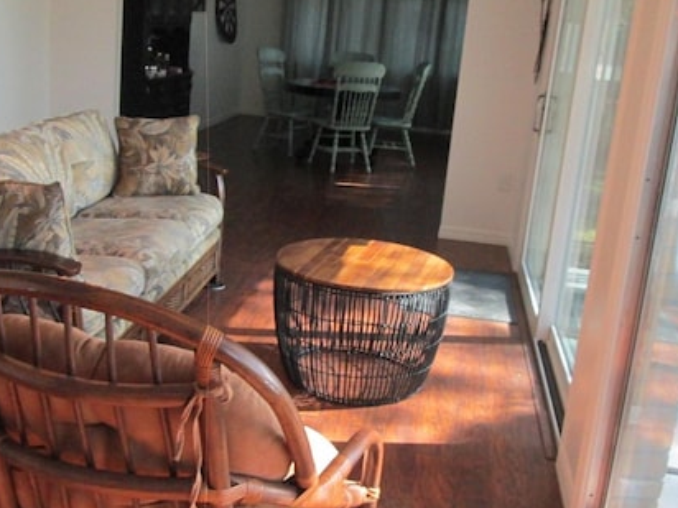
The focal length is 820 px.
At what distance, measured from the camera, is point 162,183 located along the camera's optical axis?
12.9 ft

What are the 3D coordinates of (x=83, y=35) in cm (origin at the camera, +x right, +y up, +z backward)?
(-171, 146, -547)

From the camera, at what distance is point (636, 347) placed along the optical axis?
2132 millimetres

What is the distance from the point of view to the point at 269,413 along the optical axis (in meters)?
1.31

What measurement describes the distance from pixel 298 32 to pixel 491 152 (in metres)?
5.38

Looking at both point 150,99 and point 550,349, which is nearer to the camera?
point 550,349

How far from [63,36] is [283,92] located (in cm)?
363

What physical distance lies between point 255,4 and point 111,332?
378 inches

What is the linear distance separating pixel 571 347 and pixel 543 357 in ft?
0.78

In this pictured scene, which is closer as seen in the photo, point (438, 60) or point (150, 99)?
point (150, 99)

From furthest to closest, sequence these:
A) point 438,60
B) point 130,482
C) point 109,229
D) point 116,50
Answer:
point 438,60 > point 116,50 > point 109,229 > point 130,482

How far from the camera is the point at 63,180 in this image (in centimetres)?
350

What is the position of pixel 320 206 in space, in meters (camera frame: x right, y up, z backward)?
(-0.14, 0.35, -6.10)

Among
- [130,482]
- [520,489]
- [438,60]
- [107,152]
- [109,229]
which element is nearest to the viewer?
[130,482]

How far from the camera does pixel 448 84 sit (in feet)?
33.4

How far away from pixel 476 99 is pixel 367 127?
7.74 feet

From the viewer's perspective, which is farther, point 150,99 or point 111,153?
point 150,99

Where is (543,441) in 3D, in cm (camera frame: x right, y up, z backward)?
(72, -66, -291)

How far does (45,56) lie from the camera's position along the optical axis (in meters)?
5.48

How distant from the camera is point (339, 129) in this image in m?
7.51

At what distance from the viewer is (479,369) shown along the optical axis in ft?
11.4

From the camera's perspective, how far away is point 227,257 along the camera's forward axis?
185 inches

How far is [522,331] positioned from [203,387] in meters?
2.99
